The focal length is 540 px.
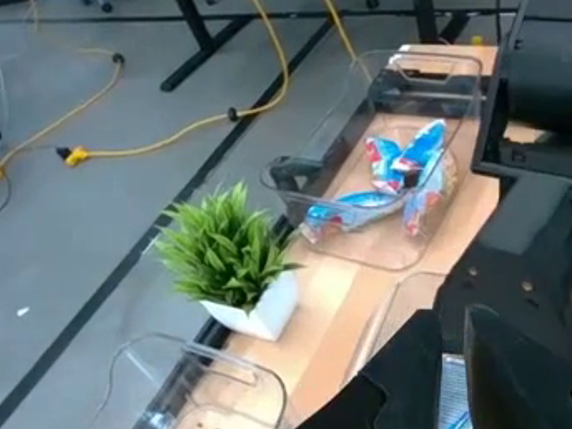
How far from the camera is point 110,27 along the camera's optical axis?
158.16 inches

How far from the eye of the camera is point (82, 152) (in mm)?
2787

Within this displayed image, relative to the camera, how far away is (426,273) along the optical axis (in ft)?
1.755

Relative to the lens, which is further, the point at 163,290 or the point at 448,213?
the point at 163,290

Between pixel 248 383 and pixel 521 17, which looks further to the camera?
pixel 248 383

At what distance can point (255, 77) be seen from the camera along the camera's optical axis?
9.263 ft

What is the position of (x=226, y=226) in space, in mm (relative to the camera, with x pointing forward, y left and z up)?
(483, 49, -11)

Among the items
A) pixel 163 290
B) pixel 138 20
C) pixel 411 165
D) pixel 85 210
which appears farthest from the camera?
pixel 138 20

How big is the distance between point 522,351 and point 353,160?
0.640 metres

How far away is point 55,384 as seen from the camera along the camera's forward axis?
178.7 cm

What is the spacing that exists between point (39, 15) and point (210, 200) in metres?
4.732

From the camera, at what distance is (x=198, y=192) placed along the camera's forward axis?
2.273 metres

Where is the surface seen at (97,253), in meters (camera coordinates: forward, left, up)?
(2.209, 0.704, -0.153)

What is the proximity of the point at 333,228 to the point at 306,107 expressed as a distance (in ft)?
6.285

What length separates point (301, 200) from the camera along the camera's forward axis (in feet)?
2.072

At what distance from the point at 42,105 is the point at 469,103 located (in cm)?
320.3

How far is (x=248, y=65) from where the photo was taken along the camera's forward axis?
294.4 centimetres

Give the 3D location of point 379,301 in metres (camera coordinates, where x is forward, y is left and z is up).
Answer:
(0.536, -0.096, -0.088)

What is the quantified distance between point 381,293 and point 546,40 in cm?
35.3

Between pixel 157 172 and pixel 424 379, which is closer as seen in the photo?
pixel 424 379

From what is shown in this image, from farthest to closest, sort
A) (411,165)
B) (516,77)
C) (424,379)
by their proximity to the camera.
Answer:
(411,165), (516,77), (424,379)

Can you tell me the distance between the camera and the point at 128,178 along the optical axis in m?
2.525

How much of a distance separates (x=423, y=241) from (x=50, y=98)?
3285mm
